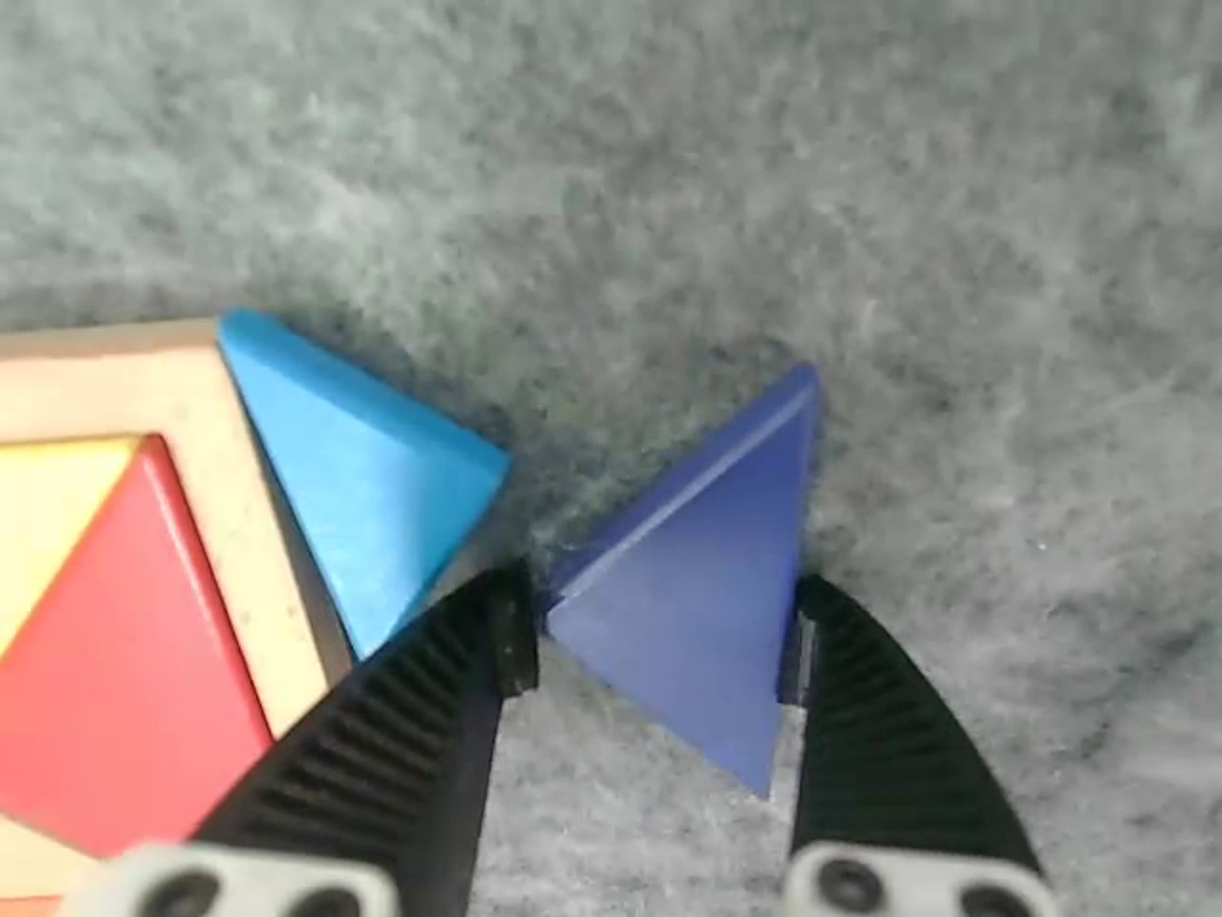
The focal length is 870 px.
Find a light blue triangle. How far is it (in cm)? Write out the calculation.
Pixel: (365, 488)
Opposite edges: (280, 492), (443, 416)
Span in pixels = √((443 − 280)² + (492 − 416)²) = 180 px
Actual span ≈ 2.1 cm
Distance = focal length × actual span / span in pixels = 870 × 2.1 / 180 = 10.2 cm
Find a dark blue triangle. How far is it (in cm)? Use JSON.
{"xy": [697, 595], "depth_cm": 11.2}
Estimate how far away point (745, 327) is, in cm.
9.7
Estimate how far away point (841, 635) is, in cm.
10.7
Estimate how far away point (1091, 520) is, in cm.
10.7
